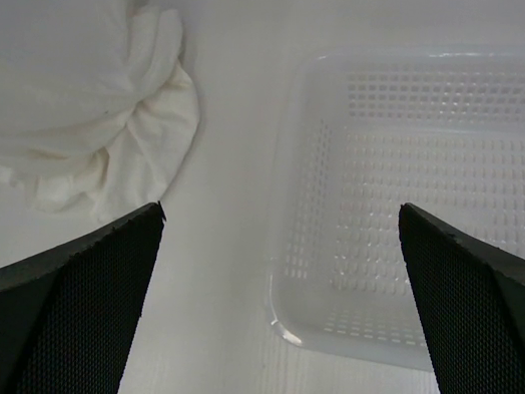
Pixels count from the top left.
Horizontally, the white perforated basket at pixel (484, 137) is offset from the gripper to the right.
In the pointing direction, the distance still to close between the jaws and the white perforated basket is 204 mm.
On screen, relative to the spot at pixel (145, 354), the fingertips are higher.
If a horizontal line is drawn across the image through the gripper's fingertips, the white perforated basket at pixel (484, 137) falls above it.
